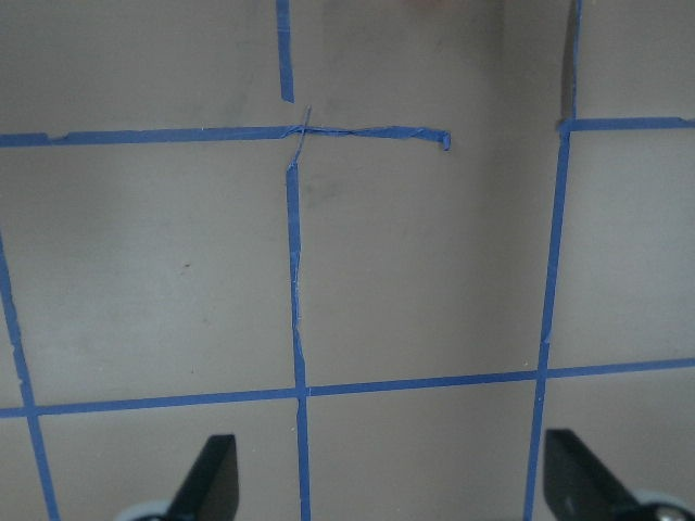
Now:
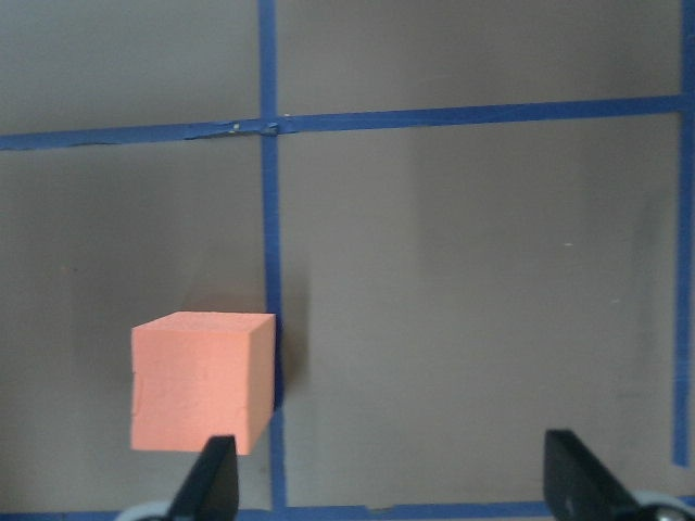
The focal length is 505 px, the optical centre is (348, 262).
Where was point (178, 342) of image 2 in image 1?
out of view
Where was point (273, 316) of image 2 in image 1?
out of view
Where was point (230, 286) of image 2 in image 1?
out of view
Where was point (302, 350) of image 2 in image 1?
out of view
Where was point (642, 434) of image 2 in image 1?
[256, 78]
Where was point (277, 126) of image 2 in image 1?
out of view
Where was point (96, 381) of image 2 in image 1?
out of view
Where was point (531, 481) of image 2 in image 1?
[174, 116]
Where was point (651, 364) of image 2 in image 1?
[258, 19]
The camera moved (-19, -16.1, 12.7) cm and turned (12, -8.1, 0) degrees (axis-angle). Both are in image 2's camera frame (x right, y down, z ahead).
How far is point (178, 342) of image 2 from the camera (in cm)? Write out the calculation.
Match in image 1: out of view, so can't triangulate
Estimated depth ≈ 24.9 cm
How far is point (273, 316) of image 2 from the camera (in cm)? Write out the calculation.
Match in image 1: out of view, so can't triangulate
Estimated depth ≈ 29.9 cm
